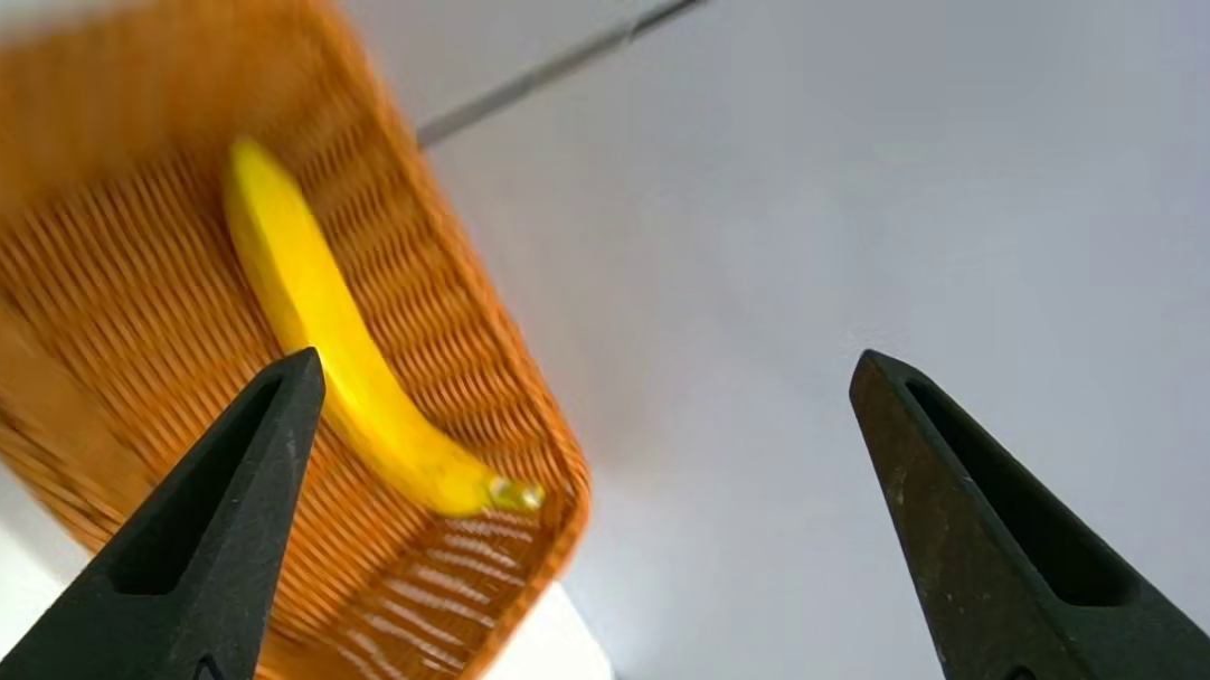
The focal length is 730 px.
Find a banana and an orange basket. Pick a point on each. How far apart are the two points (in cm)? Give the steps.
Banana: pixel (375, 417), depth ≈ 35.7 cm
Orange basket: pixel (17, 233), depth ≈ 28.2 cm
Difference in the image plane ≈ 14.6 cm
Depth difference = 35.7 − 28.2 = 7.5 cm
Total distance = √(difference in the image plane² + depth difference²) = √(14.6² + 7.5²) = 16.4 cm
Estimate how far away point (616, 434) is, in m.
0.382
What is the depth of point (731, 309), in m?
0.299
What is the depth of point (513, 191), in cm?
32.3
